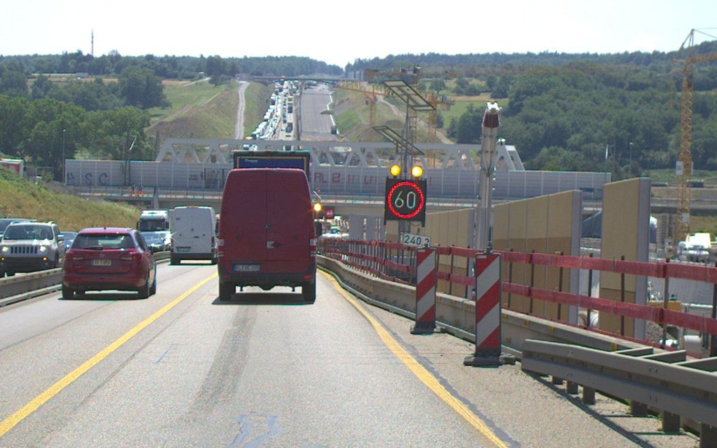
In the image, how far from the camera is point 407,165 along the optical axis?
6736 centimetres

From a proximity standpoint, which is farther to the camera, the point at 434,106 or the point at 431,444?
the point at 434,106

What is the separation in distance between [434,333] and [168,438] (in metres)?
14.1

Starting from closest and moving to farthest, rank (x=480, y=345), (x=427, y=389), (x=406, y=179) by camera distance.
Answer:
(x=427, y=389)
(x=480, y=345)
(x=406, y=179)

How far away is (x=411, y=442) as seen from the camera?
46.4 feet

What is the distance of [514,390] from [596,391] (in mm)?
738

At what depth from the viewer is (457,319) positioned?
29595 mm

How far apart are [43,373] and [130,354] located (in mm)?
2996

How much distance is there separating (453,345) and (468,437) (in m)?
11.0

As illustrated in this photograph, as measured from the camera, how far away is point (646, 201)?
150 feet

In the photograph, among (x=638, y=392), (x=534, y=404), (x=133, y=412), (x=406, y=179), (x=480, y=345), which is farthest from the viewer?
(x=406, y=179)

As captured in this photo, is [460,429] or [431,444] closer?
[431,444]

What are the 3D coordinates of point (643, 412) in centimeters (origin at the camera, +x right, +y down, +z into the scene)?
(232, 152, 1655)

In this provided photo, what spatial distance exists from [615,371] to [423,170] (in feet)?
169

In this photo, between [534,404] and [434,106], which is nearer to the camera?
[534,404]

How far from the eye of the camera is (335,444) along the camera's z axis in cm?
1387

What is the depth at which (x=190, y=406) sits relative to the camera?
1668 centimetres

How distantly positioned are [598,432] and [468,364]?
685 centimetres

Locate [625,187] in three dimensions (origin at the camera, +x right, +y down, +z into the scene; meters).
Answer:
(6.35, -0.85, 48.44)

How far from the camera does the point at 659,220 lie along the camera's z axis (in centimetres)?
4429

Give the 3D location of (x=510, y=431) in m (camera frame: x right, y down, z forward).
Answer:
(1.12, 1.52, 14.94)

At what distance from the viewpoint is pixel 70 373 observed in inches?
796

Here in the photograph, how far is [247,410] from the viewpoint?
16348 millimetres
